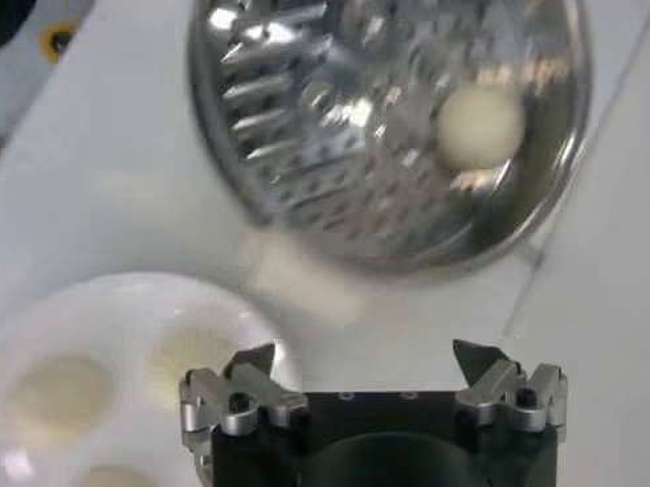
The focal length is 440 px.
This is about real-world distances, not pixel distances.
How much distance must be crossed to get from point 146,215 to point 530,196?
355 millimetres

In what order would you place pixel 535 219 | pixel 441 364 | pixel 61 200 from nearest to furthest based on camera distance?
pixel 535 219
pixel 61 200
pixel 441 364

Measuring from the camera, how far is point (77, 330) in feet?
1.365

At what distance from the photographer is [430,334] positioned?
1.757ft

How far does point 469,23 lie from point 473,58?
2.9 centimetres

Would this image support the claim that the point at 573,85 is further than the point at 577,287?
No

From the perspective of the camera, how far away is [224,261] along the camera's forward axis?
1.517 ft

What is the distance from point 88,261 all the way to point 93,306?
44mm

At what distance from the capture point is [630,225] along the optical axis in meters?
0.567

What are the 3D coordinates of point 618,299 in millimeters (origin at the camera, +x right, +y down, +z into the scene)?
(401, 77, 569)

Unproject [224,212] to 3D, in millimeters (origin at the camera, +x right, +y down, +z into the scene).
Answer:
(-104, -32, 461)

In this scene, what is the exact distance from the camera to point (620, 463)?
55.2cm

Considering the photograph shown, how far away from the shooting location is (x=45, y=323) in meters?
0.408

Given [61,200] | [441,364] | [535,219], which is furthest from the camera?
[441,364]

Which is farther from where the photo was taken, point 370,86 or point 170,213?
point 170,213

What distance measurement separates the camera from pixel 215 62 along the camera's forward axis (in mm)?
319

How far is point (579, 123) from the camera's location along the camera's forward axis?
13.07 inches

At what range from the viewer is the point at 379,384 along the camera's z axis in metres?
0.518

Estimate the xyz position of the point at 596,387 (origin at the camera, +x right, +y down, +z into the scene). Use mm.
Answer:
(364, 192, 559)

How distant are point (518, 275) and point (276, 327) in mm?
328

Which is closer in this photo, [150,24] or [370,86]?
[370,86]

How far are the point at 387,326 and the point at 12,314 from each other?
1.242 ft

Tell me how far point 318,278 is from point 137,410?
0.745 feet
